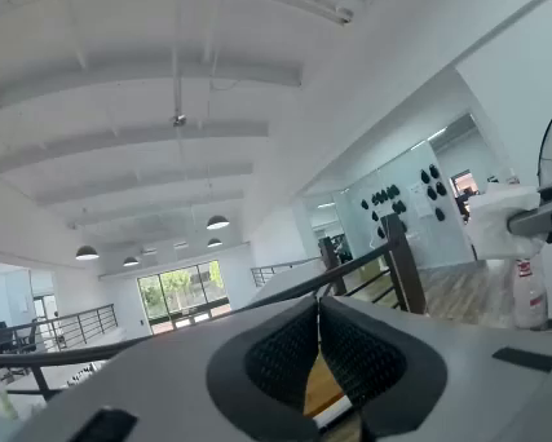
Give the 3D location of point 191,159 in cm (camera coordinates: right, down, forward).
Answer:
(-184.9, -128.9, 407.2)

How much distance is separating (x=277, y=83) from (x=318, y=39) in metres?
0.81

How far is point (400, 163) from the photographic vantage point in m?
3.10

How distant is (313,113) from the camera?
94.07 inches

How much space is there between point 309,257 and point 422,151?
2.96 metres

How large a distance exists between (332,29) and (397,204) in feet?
10.52

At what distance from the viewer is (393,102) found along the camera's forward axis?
1.33 meters

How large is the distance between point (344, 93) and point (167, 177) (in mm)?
4090

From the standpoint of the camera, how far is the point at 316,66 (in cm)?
210.8

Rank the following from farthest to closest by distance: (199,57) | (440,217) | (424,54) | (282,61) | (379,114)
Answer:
1. (440,217)
2. (282,61)
3. (199,57)
4. (379,114)
5. (424,54)

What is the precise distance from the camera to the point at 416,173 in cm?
284.7

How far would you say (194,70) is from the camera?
1.93m

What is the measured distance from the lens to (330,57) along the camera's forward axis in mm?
1853

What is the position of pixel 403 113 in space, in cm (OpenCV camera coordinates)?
(121.3, -105.4, 146.3)

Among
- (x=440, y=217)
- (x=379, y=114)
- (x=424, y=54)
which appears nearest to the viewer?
(x=424, y=54)

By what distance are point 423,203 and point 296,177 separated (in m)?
2.34

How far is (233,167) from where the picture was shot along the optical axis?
4829 millimetres

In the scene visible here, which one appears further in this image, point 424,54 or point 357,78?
point 357,78

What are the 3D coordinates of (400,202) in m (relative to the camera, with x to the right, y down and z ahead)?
(2.391, -0.338, 3.287)

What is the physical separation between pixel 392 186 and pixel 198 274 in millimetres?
6846

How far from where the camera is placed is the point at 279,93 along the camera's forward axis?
2804 mm

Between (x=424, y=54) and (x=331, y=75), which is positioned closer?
(x=424, y=54)

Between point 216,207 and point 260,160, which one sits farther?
point 216,207
